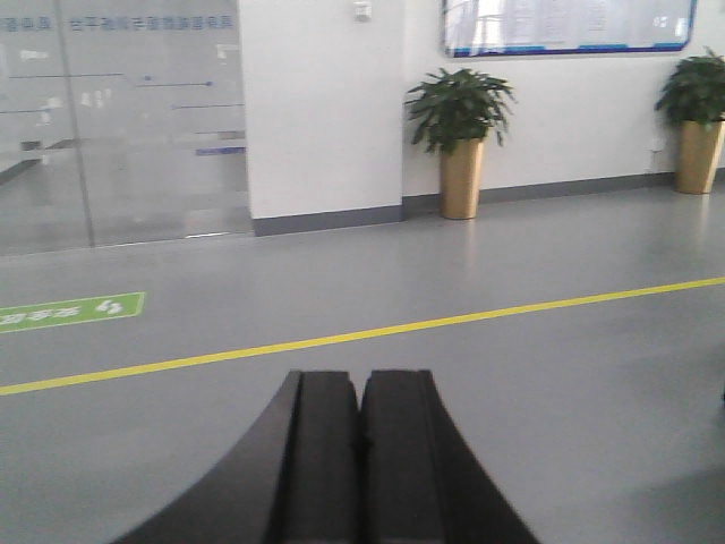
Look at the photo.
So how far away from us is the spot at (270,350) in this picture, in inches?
79.0 in
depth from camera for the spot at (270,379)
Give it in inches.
71.8 in
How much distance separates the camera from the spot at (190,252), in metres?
3.095 m
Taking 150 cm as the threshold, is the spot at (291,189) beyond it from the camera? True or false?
true
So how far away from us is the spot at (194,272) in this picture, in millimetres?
2777 mm
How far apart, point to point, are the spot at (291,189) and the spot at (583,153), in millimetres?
2185 mm
